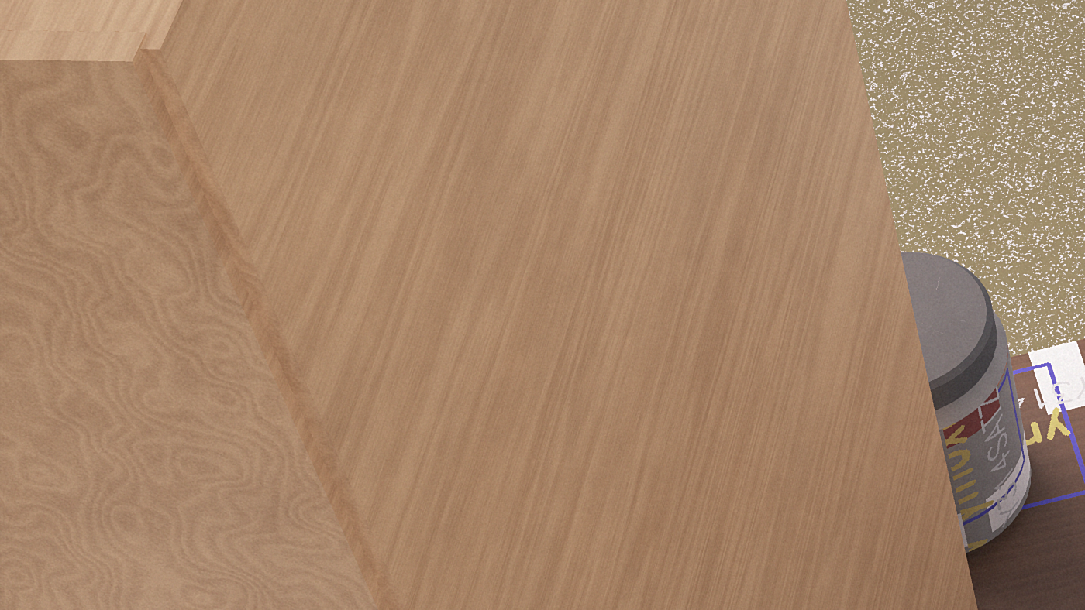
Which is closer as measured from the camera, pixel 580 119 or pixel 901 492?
pixel 580 119

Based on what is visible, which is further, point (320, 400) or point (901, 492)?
point (901, 492)

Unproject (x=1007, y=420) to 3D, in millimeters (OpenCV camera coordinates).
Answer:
(164, 41, 1102)

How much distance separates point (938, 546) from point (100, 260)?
563 millimetres

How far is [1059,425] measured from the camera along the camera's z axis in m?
1.165

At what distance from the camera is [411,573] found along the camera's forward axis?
0.602 meters

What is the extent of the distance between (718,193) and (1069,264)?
140.0cm

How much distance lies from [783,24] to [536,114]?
196 millimetres

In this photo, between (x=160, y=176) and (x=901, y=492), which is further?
(x=901, y=492)

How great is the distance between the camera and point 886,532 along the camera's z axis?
976 mm

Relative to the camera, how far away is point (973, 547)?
3.700 feet

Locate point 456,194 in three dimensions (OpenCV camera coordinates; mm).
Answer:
(-17, -22, 616)

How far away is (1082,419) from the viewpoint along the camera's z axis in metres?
1.165

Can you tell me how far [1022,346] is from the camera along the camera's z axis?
211.1 centimetres

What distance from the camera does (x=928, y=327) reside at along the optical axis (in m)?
1.084

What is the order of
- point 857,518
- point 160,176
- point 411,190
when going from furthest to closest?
point 857,518 → point 411,190 → point 160,176

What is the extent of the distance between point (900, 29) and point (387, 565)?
5.907 feet

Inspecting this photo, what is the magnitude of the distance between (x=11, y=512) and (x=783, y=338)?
0.302 meters

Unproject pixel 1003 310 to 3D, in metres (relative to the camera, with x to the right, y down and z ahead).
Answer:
(0.315, 0.003, 2.137)

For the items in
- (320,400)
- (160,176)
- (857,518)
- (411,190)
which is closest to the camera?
(160,176)

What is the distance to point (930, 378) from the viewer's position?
3.503ft

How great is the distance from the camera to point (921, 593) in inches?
40.44

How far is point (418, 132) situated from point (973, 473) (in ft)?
1.777
